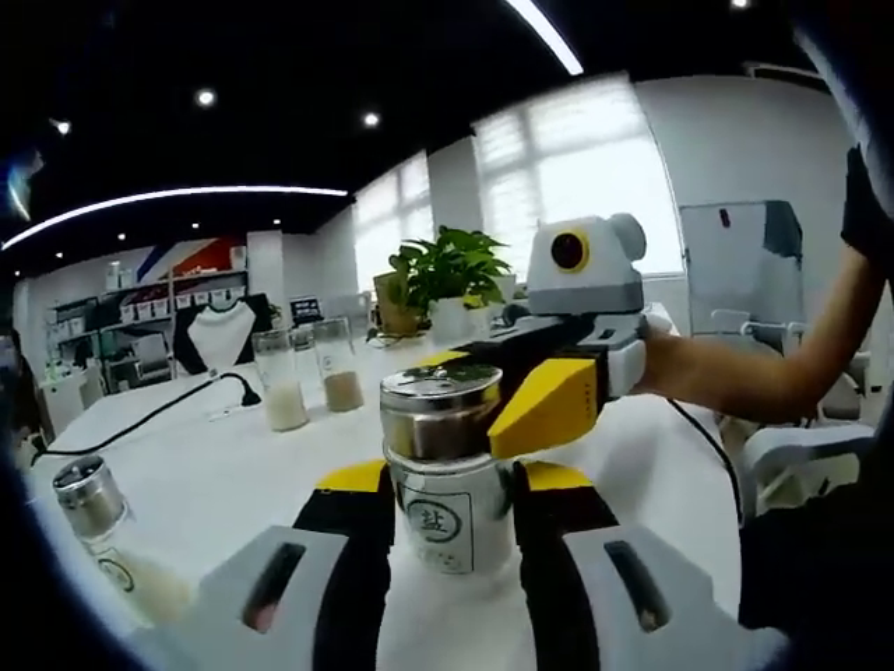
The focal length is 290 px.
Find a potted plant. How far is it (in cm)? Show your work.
Position in the image: (442, 271)
Edge pixels: (416, 309), (485, 234)
Size in pixels = √((485 − 416)² + (309 − 234)²) = 102 px
Real size ≈ 32.2 cm
Depth = focal length × real size ÷ size in pixels = 290 × 32.2 ÷ 102 = 91.5 cm
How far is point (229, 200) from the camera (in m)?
3.269
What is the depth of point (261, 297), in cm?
99.5
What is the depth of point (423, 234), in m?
3.253
